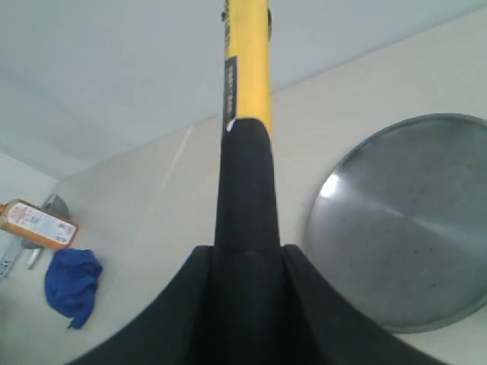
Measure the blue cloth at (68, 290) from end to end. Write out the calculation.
Physical span ≈ 13.8 cm
Edge pixels: (63, 315), (79, 250)
Span in pixels = √((79 − 63)² + (315 − 250)²) = 67 px
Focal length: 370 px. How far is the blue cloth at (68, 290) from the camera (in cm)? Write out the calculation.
Distance = focal length × physical span ÷ span in pixels = 370 × 13.8 ÷ 67 = 76.2 cm
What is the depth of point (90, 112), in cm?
103.4
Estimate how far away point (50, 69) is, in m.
0.898
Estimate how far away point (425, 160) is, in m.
0.362
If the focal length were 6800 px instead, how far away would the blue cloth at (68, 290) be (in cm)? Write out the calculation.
Distance = focal length × physical span ÷ span in pixels = 6800 × 13.8 ÷ 67 = 1400.6 cm
